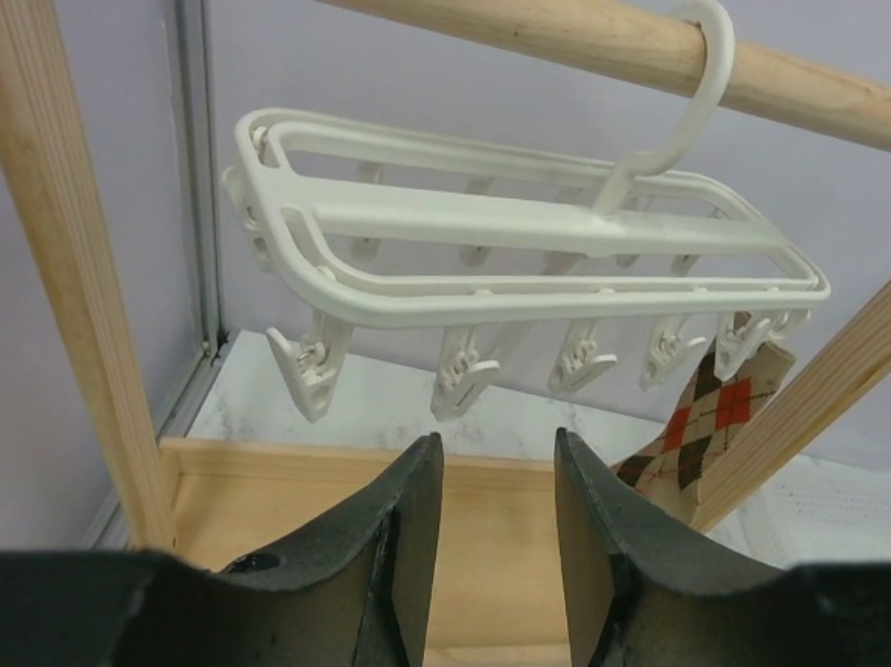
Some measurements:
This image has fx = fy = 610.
> Estimate how far the white clip near (666,350) sits to the left or right of the gripper tips. No need to be exact.
96 mm to the right
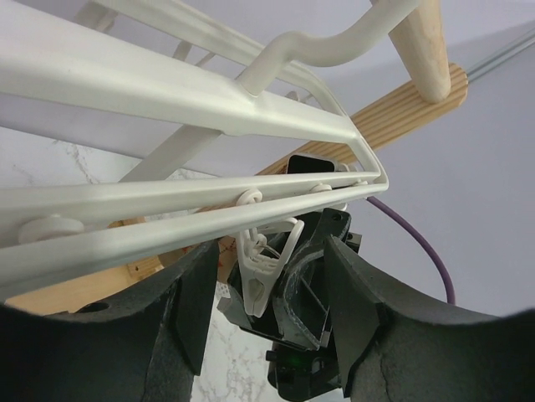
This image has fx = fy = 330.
> Estimate how far the white clip near (261,270) sits to the left or right of the gripper tips. No need to be exact.
3 mm to the left
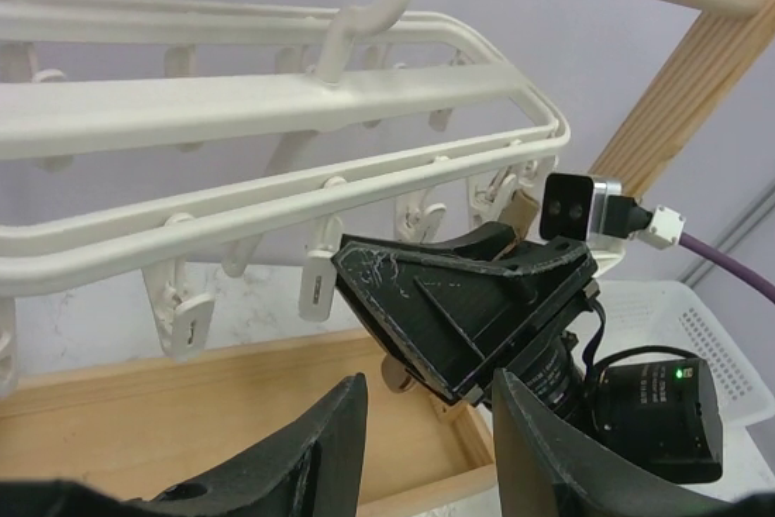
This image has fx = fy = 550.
> Estimate how far the white clip near (181,313) sits to the left or right of the gripper tips. No need to be exact.
86 mm to the left
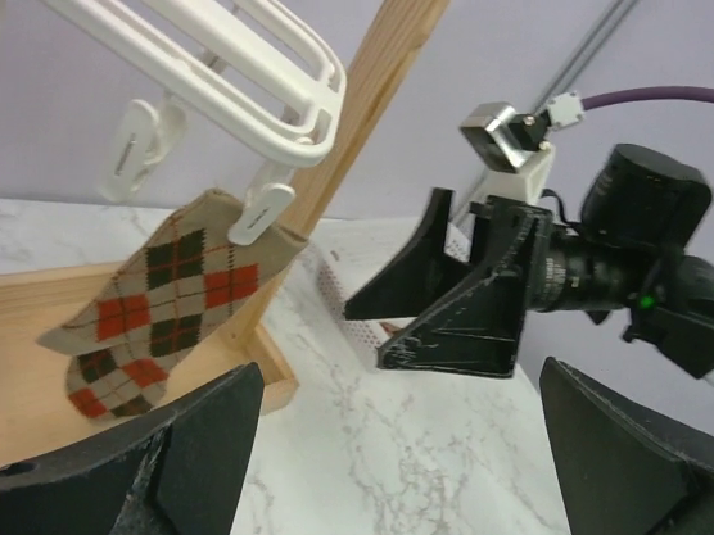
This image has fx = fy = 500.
> Estimate how far the sock near (189,279) sits to the left or right of the gripper tips. No need to be exact.
133 mm to the left
